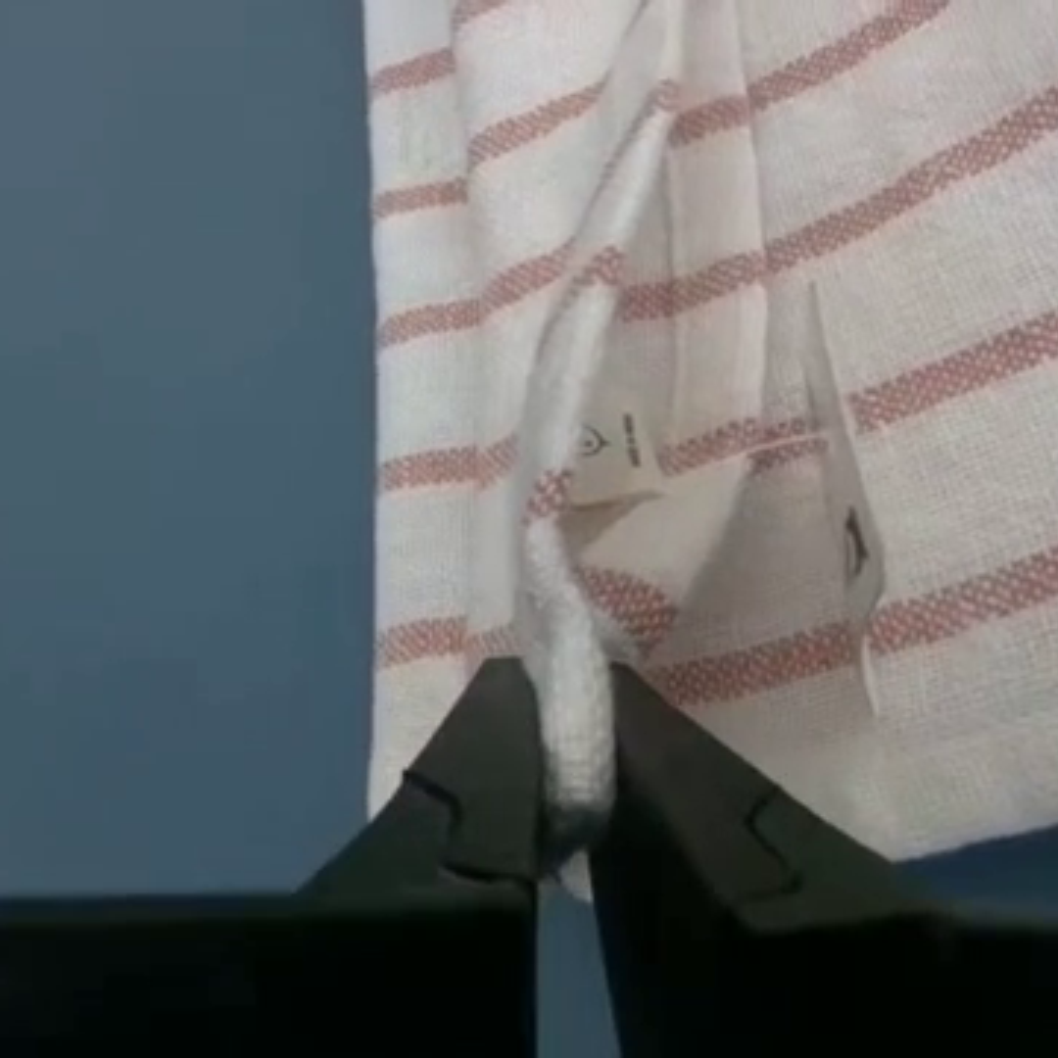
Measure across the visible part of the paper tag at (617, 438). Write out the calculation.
True size ~ 1.7 cm
Edges: (617, 386), (617, 501)
Apparent size = 501 - 386 = 115 px
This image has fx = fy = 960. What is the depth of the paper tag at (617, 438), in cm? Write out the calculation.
Distance from the camera = focal length * true size / apparent size = 960 * 1.7 / 115 = 14.2 cm
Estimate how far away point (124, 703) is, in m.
0.205
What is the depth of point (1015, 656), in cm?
11.8
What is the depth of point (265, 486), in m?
0.202
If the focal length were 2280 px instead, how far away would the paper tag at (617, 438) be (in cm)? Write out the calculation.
Distance from the camera = focal length * true size / apparent size = 2280 * 1.7 / 115 = 33.7 cm
